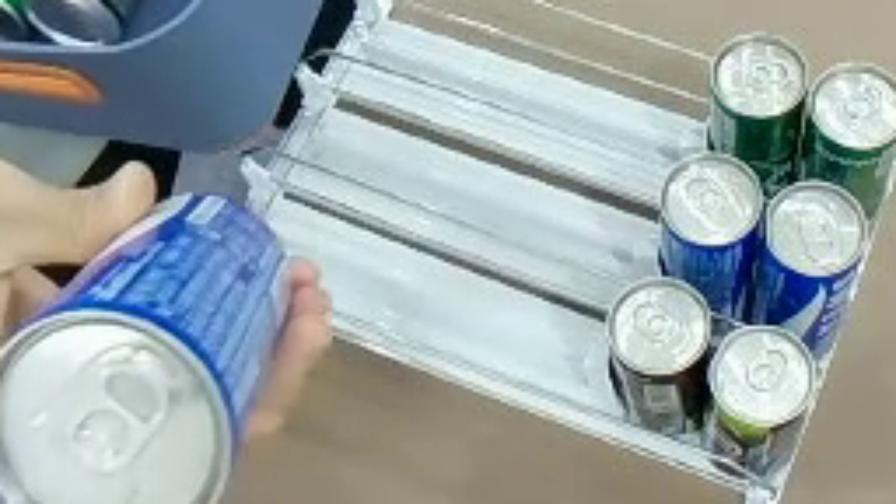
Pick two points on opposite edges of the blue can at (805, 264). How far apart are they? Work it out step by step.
Physical span ≈ 4.8 cm
Edge pixels: (760, 253), (855, 277)
Span in pixels = √((855 − 760)² + (277 − 253)²) = 98 px
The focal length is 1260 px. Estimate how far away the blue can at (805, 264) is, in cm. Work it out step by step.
Depth = focal length × physical span / span in pixels = 1260 × 4.8 / 98 = 61.7 cm
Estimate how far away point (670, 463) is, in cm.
70.3
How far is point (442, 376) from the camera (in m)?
0.74
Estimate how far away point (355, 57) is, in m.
0.83
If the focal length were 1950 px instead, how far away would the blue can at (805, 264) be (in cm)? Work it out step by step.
Depth = focal length × physical span / span in pixels = 1950 × 4.8 / 98 = 95.5 cm
